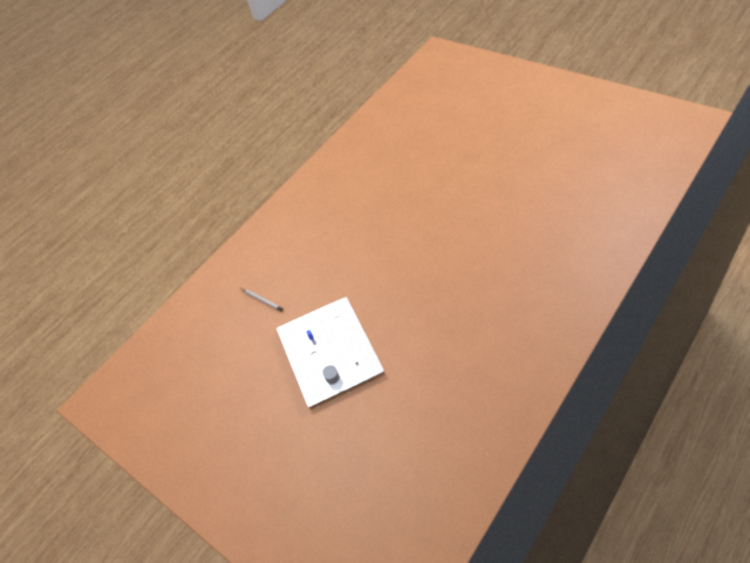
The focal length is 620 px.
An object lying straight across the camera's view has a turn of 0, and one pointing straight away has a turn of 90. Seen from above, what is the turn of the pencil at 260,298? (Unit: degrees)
approximately 34 deg

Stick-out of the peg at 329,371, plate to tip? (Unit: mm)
approximately 20 mm

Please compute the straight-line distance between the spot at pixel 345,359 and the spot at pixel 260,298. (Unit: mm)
approximately 220 mm

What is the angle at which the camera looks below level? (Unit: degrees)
approximately 52 deg

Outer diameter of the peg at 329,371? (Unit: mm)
approximately 26 mm

